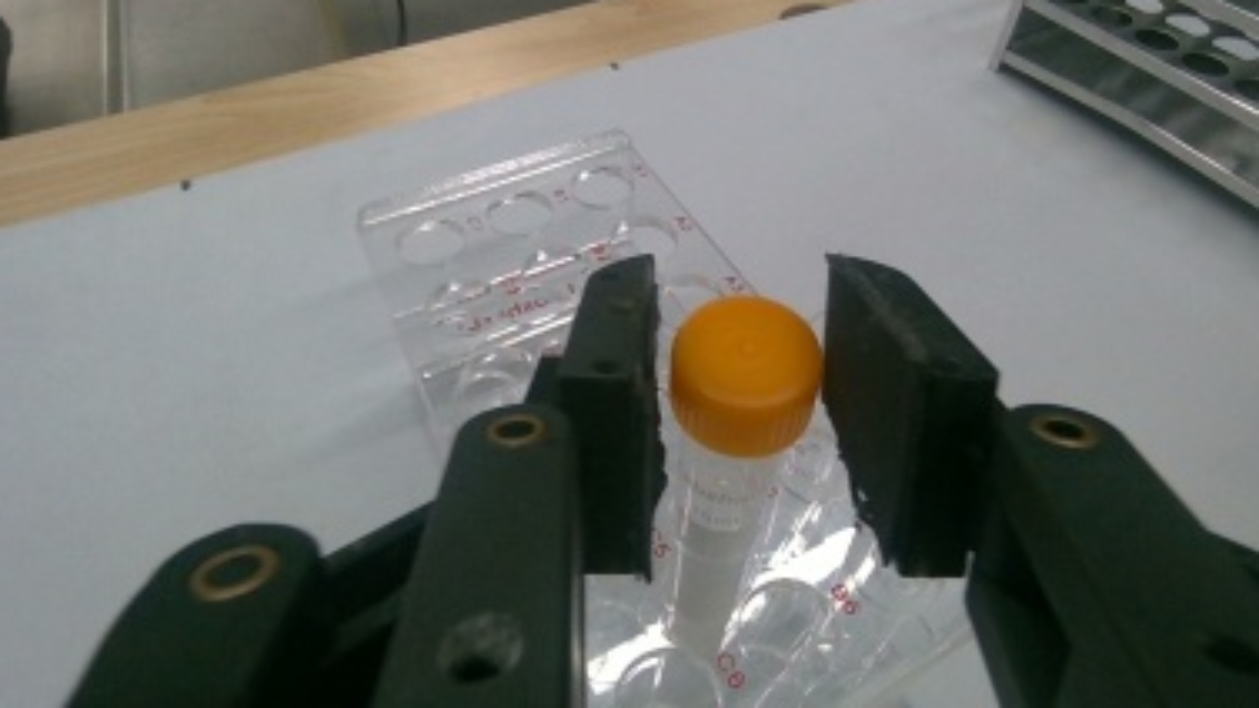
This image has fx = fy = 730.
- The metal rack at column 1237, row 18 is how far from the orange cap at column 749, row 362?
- 0.308m
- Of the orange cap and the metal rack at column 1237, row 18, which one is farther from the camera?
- the metal rack
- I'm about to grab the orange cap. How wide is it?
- 0.017m
